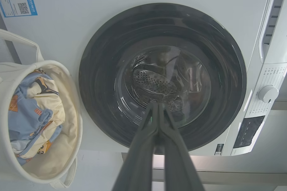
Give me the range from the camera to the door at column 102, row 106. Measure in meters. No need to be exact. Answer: Around 0.49 m.
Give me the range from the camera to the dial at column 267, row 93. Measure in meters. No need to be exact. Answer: Around 0.49 m.
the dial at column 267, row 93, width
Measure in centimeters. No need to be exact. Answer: Around 6 cm.
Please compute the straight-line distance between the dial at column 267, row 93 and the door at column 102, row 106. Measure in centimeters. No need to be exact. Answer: Around 53 cm.
